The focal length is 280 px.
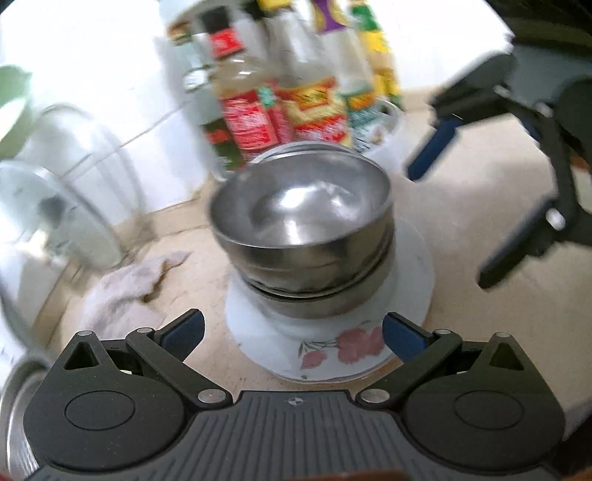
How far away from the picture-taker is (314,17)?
254mm

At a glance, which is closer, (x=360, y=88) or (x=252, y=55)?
(x=252, y=55)

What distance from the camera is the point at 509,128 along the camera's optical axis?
0.35m

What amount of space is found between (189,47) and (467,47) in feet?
1.85

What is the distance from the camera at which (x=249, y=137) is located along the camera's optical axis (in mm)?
322

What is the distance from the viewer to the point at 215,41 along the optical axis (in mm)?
241

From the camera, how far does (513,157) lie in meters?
0.30

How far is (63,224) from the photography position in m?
0.32

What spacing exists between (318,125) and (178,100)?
0.839 feet

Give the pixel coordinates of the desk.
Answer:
(492,318)

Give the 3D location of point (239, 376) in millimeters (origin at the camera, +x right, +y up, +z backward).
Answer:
(-47, -104, -211)

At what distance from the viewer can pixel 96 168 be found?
341 mm

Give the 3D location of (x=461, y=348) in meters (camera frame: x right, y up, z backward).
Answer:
(0.059, -0.035, -0.082)

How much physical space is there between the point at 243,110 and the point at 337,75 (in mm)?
132

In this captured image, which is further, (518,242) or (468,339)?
(468,339)

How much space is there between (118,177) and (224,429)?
451 millimetres

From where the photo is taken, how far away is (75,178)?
0.33 meters

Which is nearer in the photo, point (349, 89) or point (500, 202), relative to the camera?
point (500, 202)

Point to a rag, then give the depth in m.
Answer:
[125, 289], 0.315 m
